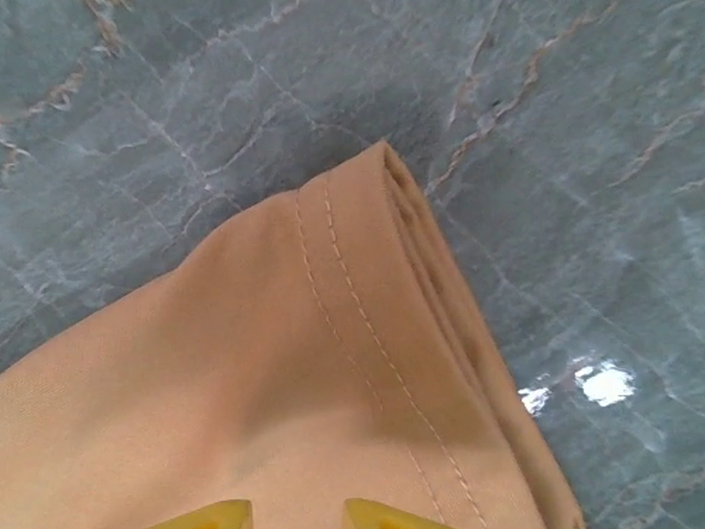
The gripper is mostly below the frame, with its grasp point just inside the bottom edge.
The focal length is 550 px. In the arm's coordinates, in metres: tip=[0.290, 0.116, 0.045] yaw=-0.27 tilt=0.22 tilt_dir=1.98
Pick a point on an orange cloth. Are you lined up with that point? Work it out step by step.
Orange cloth: pixel (313, 364)
Spot straight below the gripper: (315, 447)
Offset right in the picture ≈ 0.000 m
Offset up in the picture ≈ 0.020 m
Picture right, in the arm's axes = (cos(yaw), sin(yaw)) = (cos(-0.27), sin(-0.27)) = (0.964, -0.267)
Picture up, in the arm's axes = (-sin(yaw), cos(yaw)) = (0.267, 0.964)
Move = offset right × picture right + offset up × picture up = 0.000 × (0.964, -0.267) + 0.020 × (0.267, 0.964) = (0.005, 0.019) m
Goal = tip + move = (0.290, 0.116) + (0.005, 0.019) = (0.295, 0.135) m
Distance to move = √(0.005² + 0.019²) = 0.01965 m
Lined up (within 0.02 m)? 0.01965 < 0.02, so yes
